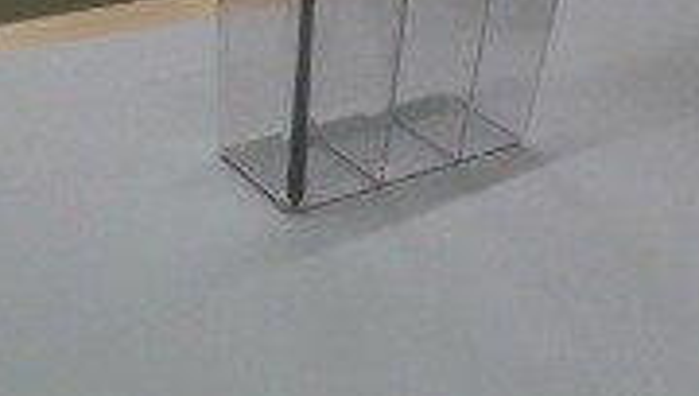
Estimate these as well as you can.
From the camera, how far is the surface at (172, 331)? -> 0.254 meters
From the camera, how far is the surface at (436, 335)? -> 0.265 meters
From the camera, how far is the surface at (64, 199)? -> 0.313 meters
